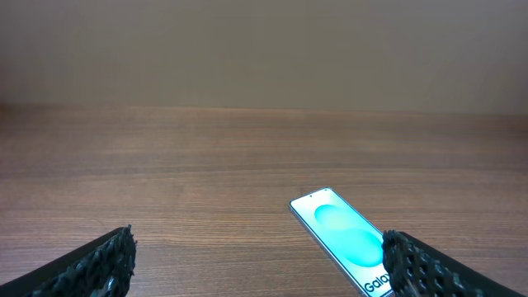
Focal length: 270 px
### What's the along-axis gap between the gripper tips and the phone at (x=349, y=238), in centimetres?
Close to 15.6 cm.

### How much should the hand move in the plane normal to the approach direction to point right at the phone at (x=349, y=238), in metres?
Move the gripper 0.096 m right and 0.152 m down.

